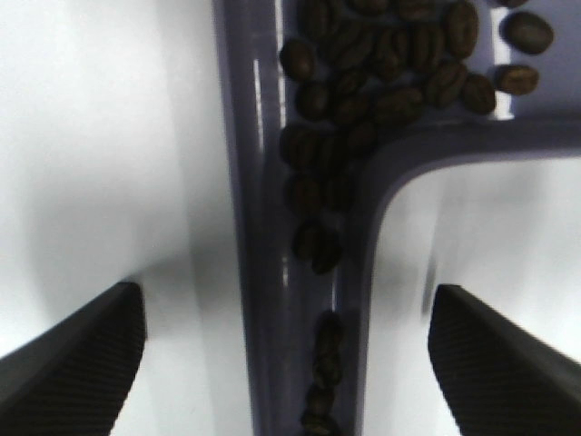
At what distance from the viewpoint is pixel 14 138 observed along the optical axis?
100 millimetres

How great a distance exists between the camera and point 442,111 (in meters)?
0.11

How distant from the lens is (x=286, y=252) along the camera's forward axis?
0.12 meters

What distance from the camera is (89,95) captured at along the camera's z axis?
0.10 metres

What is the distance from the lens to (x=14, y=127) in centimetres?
9.9

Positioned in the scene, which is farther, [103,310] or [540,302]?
[540,302]

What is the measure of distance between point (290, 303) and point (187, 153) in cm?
5.2

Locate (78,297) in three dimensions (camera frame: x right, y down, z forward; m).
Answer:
(-0.056, 0.026, 0.120)

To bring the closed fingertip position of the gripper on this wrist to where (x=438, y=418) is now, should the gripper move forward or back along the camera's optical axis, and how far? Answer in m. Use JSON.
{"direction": "forward", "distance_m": 0.031}

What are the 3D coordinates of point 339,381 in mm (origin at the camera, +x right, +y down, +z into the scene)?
(15, 56, 138)

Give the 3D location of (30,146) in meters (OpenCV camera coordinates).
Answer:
(-0.058, -0.012, 0.102)

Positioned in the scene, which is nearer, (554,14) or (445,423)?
(554,14)

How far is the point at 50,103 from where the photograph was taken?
0.10m

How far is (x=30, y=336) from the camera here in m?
0.12

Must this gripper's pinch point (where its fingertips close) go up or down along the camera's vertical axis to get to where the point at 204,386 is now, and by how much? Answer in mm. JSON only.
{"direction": "down", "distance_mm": 26}

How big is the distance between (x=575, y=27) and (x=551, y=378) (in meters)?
0.08

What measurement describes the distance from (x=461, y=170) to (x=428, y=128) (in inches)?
0.56

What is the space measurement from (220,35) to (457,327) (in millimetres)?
85

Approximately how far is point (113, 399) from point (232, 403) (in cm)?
4.9

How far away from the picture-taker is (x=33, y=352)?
81mm

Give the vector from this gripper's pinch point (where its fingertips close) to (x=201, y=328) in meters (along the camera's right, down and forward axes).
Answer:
(-0.025, 0.005, 0.007)

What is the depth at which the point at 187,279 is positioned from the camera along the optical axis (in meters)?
0.12

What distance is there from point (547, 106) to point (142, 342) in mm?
119

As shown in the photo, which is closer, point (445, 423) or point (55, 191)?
point (55, 191)

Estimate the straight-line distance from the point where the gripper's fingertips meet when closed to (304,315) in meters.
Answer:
0.01
